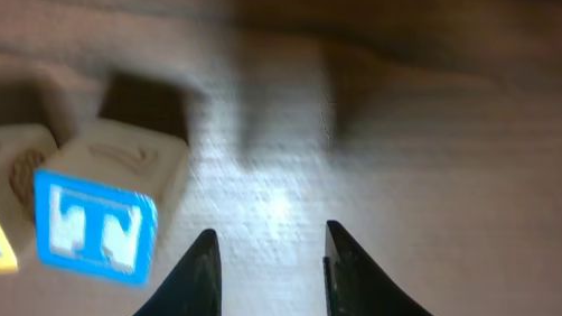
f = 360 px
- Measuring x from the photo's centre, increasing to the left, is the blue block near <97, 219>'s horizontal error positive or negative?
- positive
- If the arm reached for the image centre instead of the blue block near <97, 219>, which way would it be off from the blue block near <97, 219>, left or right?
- right
